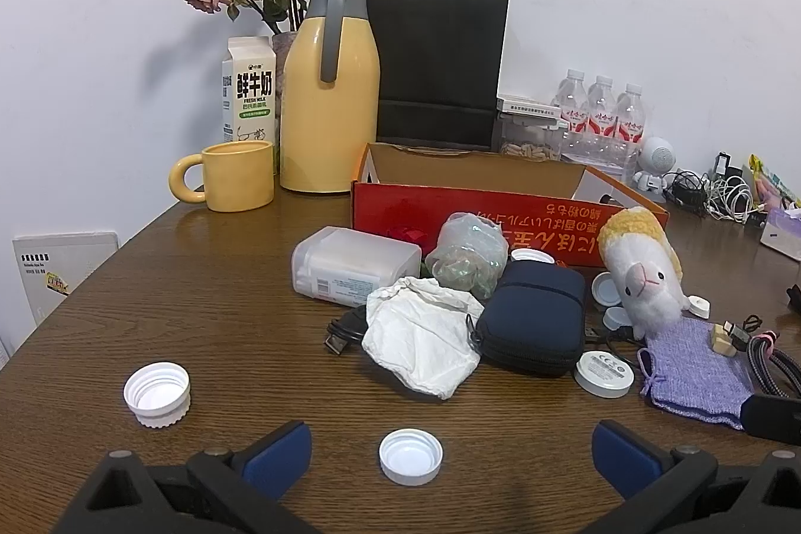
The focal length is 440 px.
A grasp on the small white cap at (411, 455) requires a jaw opening of about 3.0cm.
Measured from the camera, the closer of the small white cap at (411, 455) and the yellow thermos jug is the small white cap.
Given the cardboard box at (555, 207) and the yellow mug, the farther one from the lens is the yellow mug.
